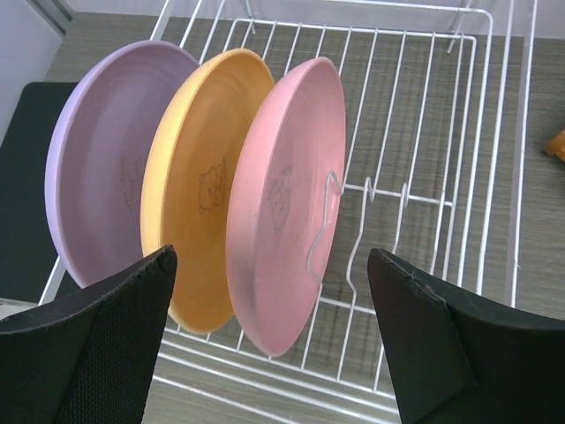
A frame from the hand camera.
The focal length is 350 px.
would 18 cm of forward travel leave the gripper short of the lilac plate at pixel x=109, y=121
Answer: no
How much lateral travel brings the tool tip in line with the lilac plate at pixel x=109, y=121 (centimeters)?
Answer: left by 11.0 cm
